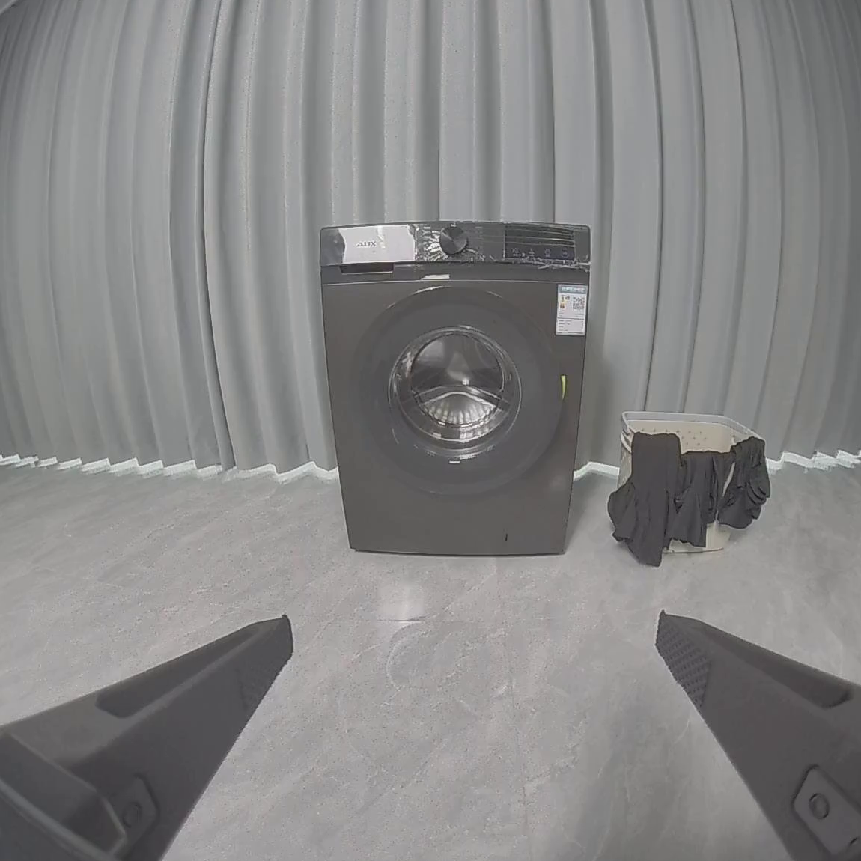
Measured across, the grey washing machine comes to 23 inches.
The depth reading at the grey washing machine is 33 inches.
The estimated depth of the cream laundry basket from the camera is 45 inches.
